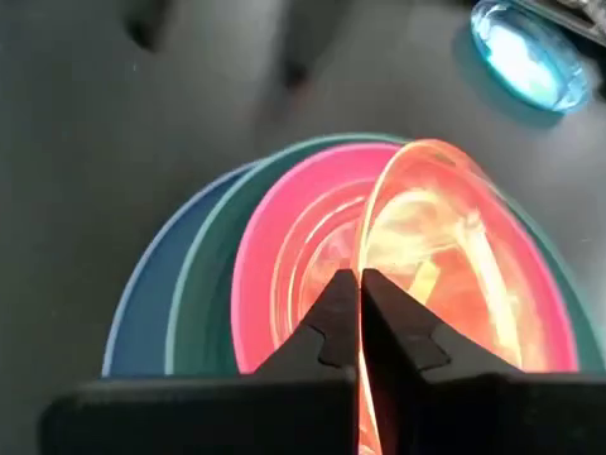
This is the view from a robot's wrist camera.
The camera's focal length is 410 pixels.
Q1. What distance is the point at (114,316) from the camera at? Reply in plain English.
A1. In camera coordinates, the point at (114,316) has a depth of 0.198 m.

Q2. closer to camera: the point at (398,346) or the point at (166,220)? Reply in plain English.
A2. Comparing how far the point at (398,346) and the point at (166,220) are from the camera, the nearer is the point at (398,346).

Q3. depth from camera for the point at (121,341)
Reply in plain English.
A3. The camera sees the point at (121,341) at a depth of 0.188 m.

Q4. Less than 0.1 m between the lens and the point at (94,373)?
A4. no

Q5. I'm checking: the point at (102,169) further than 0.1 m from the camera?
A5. yes

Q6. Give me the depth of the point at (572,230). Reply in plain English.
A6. The distance from the camera to the point at (572,230) is 0.350 m.

